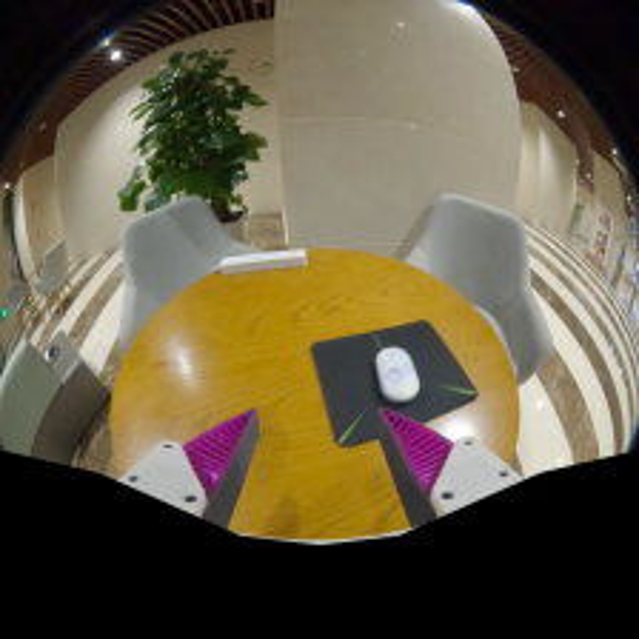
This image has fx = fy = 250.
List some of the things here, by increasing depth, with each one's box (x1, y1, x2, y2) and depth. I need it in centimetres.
white computer mouse: [377, 348, 419, 402], 36.0 cm
black mouse pad: [311, 322, 479, 448], 36.2 cm
white power strip: [217, 248, 308, 274], 64.0 cm
gray chair: [405, 194, 553, 385], 94.1 cm
gray chair: [120, 197, 257, 348], 105.1 cm

